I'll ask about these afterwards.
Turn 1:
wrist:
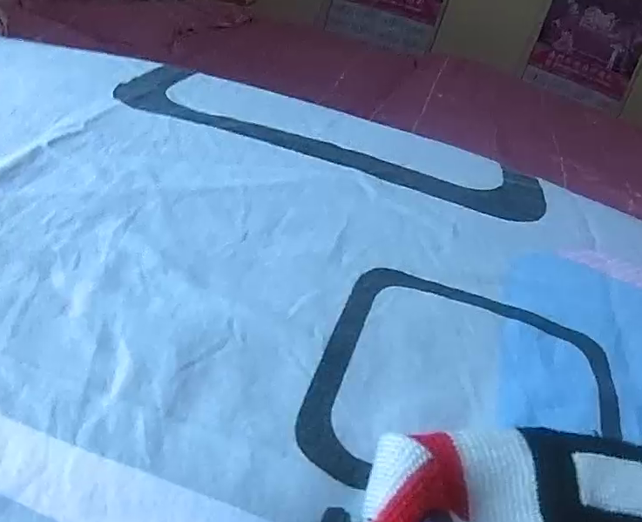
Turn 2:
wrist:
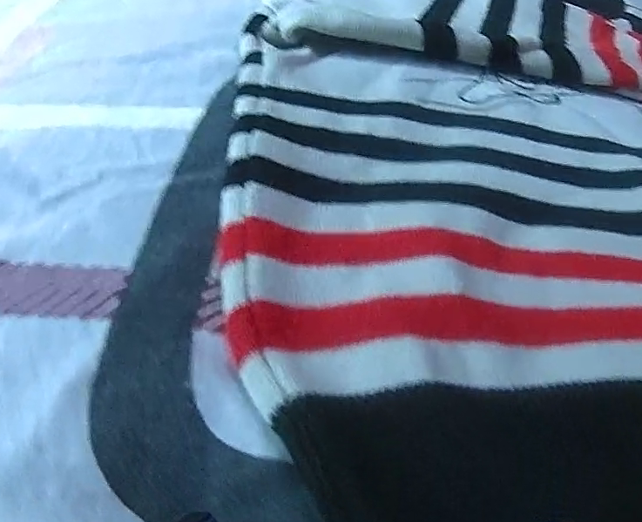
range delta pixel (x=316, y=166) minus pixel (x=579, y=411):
7.2 centimeters.
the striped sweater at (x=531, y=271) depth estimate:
21.8 centimeters.
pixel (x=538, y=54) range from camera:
34.2 centimeters.
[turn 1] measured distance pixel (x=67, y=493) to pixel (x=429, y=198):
22.4 centimeters.
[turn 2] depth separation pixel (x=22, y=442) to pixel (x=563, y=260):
8.0 centimeters.
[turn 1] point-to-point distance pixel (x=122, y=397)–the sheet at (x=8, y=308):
5.1 centimeters.
